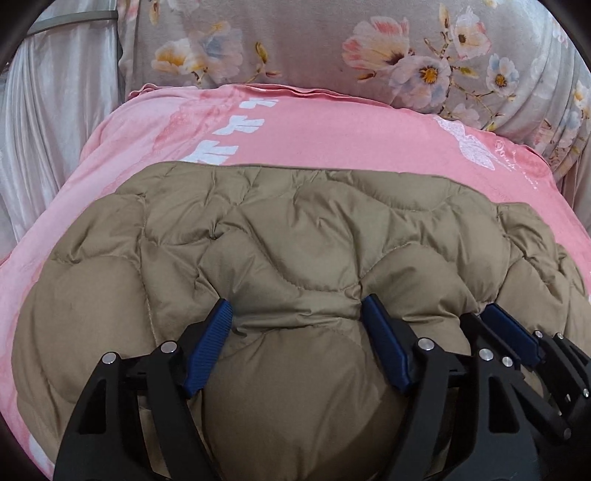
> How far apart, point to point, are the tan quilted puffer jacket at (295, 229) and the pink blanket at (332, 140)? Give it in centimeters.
around 32 cm
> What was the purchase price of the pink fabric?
The price of the pink fabric cannot be determined from the photograph.
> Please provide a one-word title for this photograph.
Gripping
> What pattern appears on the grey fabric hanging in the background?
The grey fabric bears a floral pattern.
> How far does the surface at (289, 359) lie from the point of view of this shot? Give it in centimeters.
around 8 cm
